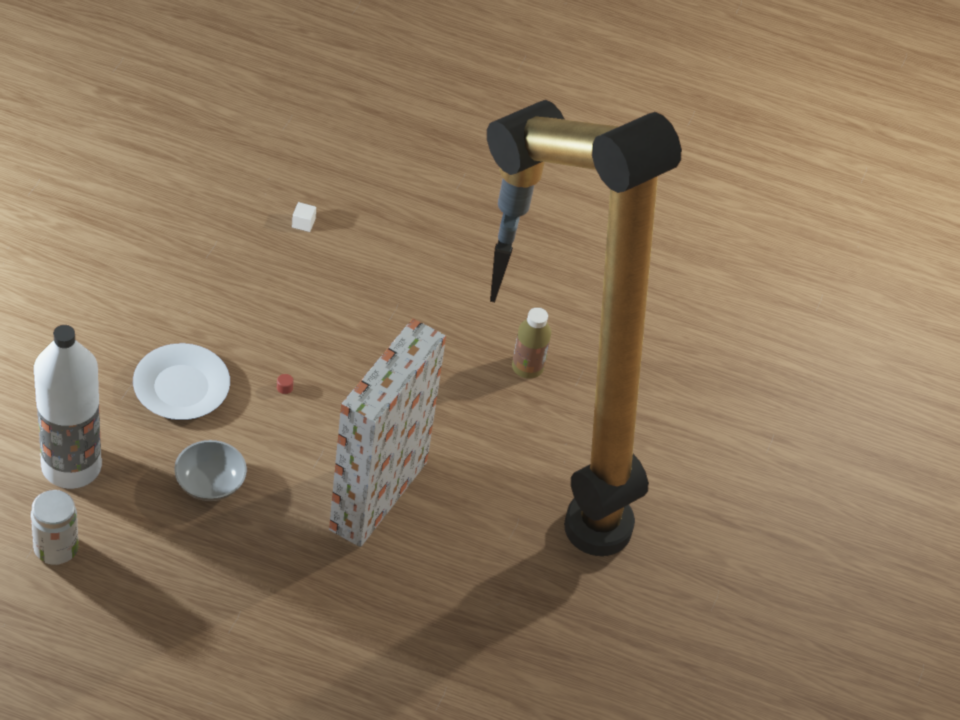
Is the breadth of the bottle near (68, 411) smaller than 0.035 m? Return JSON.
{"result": false}
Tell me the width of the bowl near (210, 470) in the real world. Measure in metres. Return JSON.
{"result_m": 0.10}
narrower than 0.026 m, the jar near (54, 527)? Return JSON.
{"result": false}
